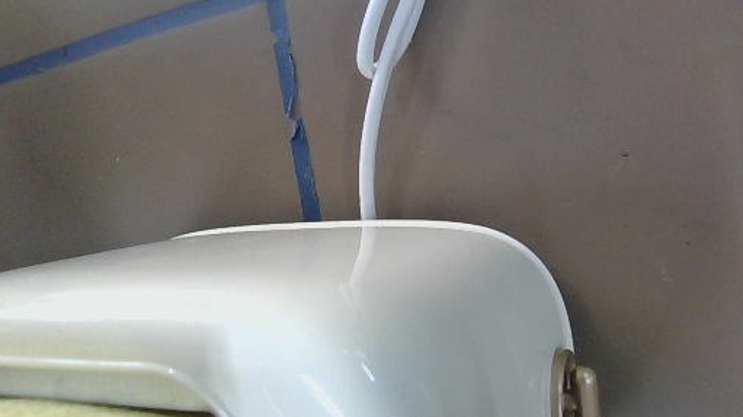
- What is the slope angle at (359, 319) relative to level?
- 78 degrees
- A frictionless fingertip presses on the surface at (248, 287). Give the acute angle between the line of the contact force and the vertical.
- 80 degrees
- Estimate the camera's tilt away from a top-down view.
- 27 degrees
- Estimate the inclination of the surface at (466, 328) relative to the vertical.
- 3 degrees
